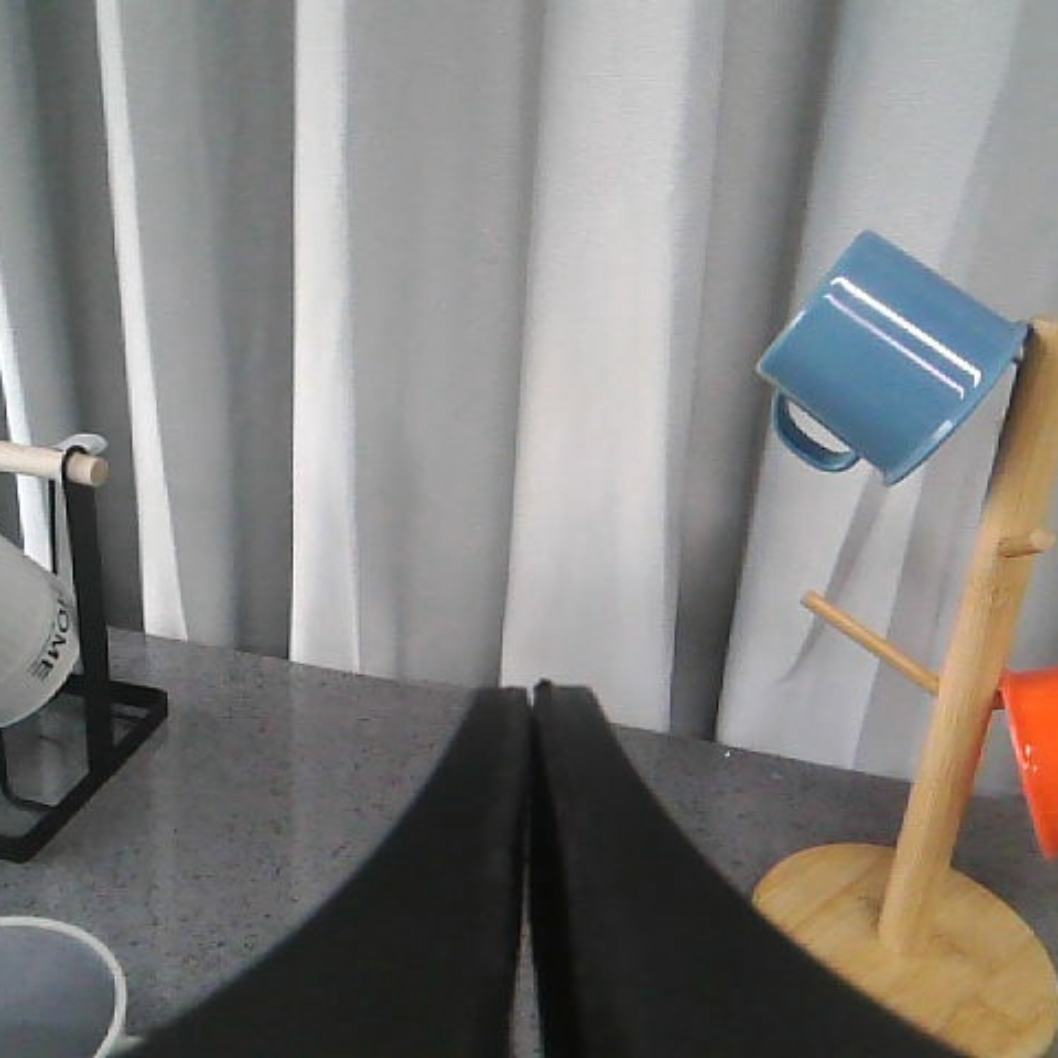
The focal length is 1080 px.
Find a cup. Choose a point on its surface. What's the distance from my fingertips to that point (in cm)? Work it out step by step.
Where the fingertips would meet: at (553, 801), depth ≈ 11.7 cm
Cup: at (889, 353), depth ≈ 37.2 cm
Forward = object depth − fingertip depth = 37.2 − 11.7 = 25.5 cm
Right of the fingertips ≈ 12.1 cm
Down from the fingertips ≈ -8.3 cm
Straight-line distance = √(forward² + right² + down²) = √(25.5² + 12.1² + (-8.3)²) = 29.4 cm
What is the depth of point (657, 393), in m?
0.557
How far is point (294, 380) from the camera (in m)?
0.606
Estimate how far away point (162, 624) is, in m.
0.705
